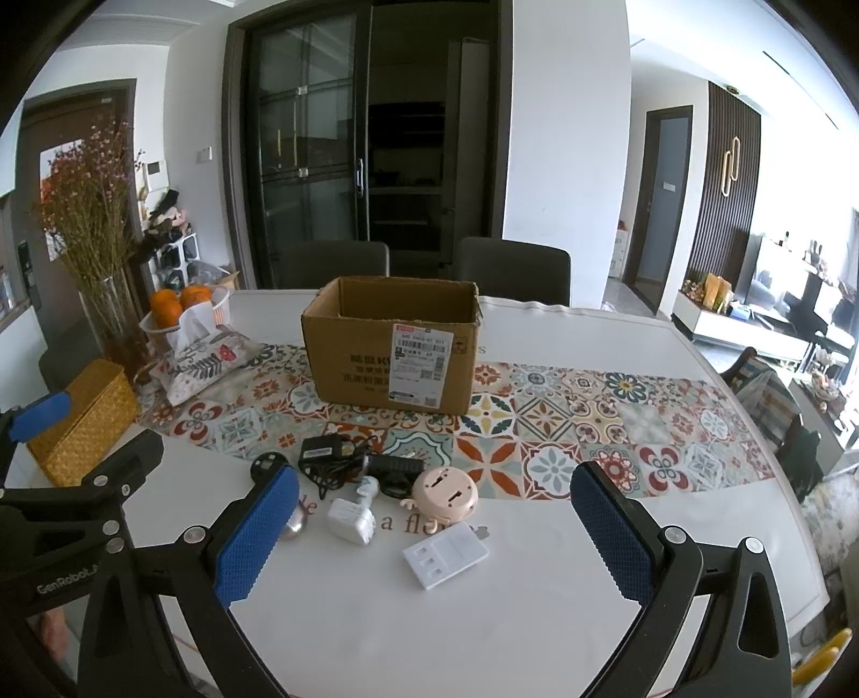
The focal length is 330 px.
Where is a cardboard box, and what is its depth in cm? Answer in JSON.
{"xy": [392, 342], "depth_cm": 41.2}
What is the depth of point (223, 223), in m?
1.576
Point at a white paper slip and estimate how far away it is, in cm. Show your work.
Pixel: (419, 350)
Edges: (390, 361), (446, 370)
Span in pixels = √((446 − 390)² + (370 − 361)²) = 57 px
Actual span ≈ 7.3 cm
Distance from the camera = focal length × actual span ÷ span in pixels = 330 × 7.3 ÷ 57 = 42.3 cm
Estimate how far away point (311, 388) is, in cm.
52.9
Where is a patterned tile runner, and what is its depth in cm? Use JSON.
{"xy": [660, 435], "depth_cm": 44.6}
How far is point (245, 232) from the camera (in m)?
1.667
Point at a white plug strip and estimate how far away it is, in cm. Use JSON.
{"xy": [455, 549], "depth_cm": 30.1}
